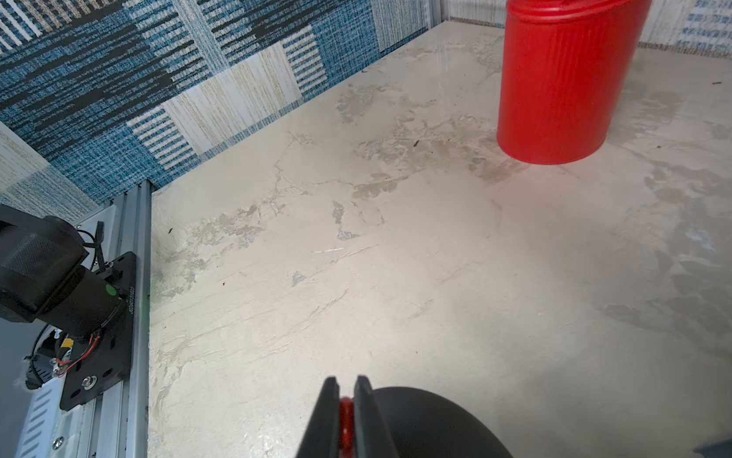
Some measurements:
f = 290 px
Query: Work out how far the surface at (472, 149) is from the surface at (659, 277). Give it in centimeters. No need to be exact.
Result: 21 centimeters
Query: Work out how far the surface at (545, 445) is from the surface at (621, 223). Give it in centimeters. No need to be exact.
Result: 19 centimeters
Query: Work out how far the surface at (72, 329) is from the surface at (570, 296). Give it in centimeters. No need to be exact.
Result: 50 centimeters
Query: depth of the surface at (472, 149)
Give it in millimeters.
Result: 380 millimeters
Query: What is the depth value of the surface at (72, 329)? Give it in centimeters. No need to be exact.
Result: 31 centimeters
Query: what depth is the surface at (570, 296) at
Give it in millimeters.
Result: 243 millimeters
